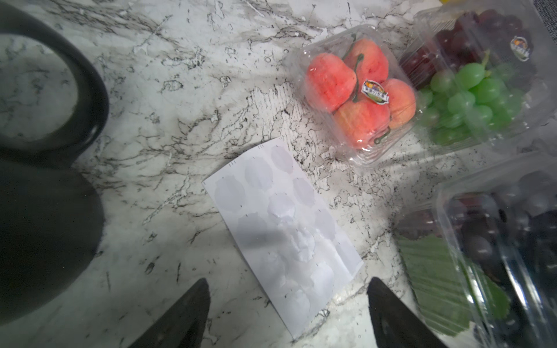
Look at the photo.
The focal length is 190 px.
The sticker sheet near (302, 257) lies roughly 4.8 cm from the fingertips.
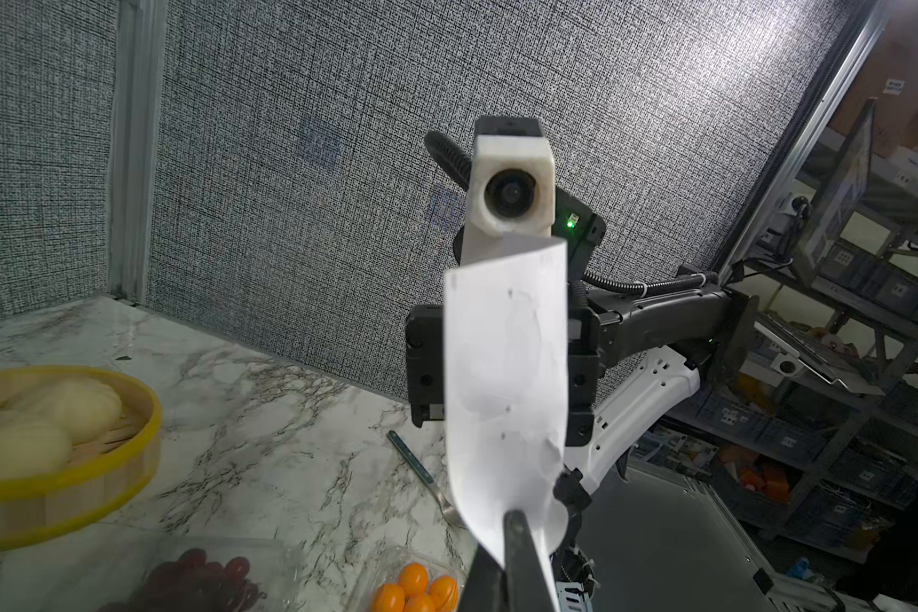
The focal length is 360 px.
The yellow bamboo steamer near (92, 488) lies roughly 42.0 cm from the fingertips.
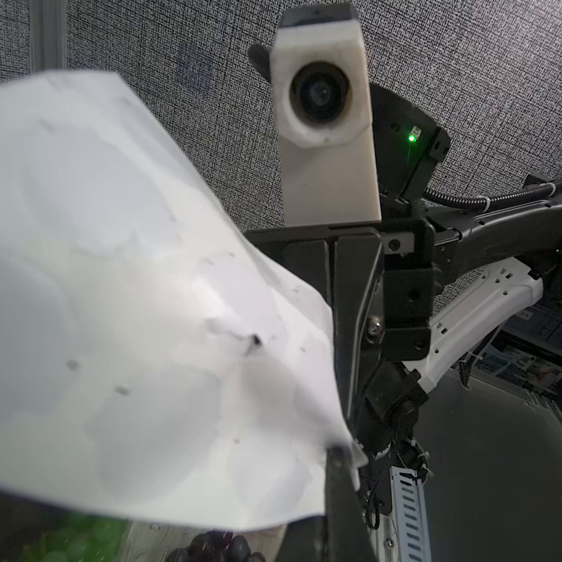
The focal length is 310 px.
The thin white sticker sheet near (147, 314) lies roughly 7.2 cm from the fingertips.
